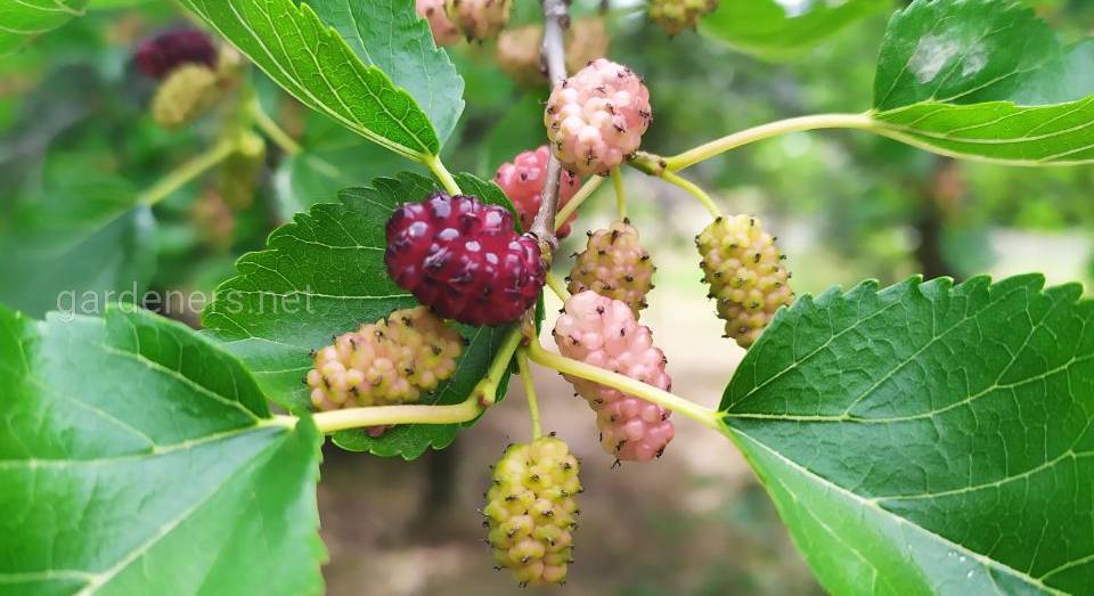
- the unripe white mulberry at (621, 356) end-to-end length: 1.0 inches
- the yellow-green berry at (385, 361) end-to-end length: 0.8 inches
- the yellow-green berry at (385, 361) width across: 0.4 inches
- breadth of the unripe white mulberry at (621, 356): 0.5 inches
